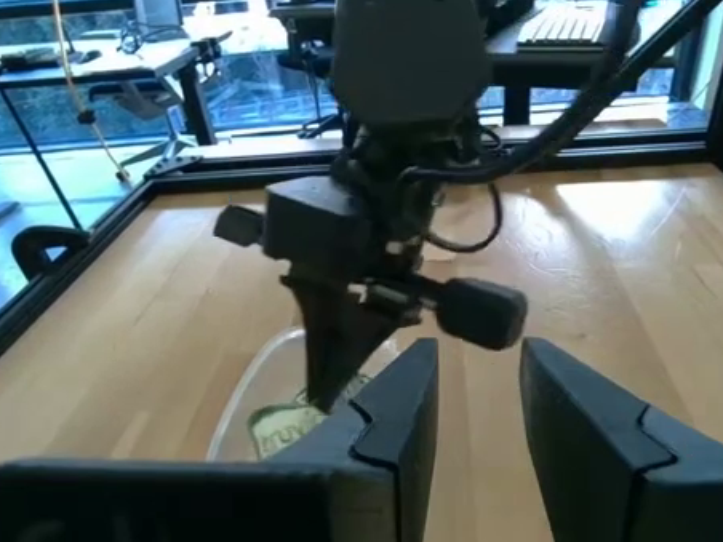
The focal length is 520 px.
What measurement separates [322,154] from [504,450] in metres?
0.516

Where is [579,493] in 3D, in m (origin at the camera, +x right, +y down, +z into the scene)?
(0.032, 0.032, 0.071)

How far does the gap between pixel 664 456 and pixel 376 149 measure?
0.198 meters

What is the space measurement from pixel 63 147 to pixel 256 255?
3406 mm

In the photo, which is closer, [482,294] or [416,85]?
[416,85]

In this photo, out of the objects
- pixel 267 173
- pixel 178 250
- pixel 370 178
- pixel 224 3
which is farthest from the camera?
pixel 224 3

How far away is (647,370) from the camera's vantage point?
34.9 cm

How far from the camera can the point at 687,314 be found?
0.392m

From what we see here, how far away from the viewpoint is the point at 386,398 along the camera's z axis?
0.248ft

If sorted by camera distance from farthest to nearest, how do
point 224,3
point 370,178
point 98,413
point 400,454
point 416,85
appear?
point 224,3 → point 98,413 → point 370,178 → point 416,85 → point 400,454

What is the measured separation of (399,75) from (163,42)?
2458 millimetres

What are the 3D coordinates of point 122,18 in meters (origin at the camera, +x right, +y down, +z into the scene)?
(-1.317, -1.404, 3.015)

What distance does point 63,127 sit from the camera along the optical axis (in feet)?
10.798

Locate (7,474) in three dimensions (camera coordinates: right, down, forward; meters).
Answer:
(-0.024, 0.014, 0.038)

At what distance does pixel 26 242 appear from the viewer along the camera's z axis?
576mm

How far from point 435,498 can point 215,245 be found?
38.8 cm

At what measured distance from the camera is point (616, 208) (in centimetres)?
54.8

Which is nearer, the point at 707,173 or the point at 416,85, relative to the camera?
the point at 416,85

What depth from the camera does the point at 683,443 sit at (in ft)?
0.196

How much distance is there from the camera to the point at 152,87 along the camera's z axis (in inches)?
121.00

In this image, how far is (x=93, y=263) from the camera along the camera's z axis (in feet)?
1.917

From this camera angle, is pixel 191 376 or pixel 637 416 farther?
pixel 191 376

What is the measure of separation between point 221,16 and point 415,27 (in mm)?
3268
